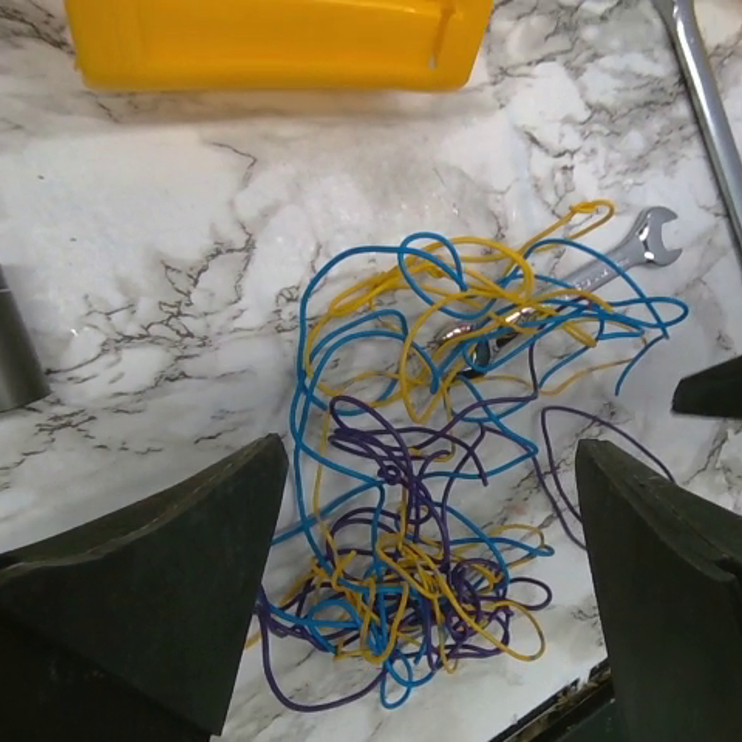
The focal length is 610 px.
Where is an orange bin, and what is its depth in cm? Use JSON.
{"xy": [135, 45], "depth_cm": 15.6}
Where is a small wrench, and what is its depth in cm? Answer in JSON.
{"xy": [643, 248], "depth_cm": 29.1}
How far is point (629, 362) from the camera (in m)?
0.29
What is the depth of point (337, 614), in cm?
21.8
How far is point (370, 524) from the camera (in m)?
0.23
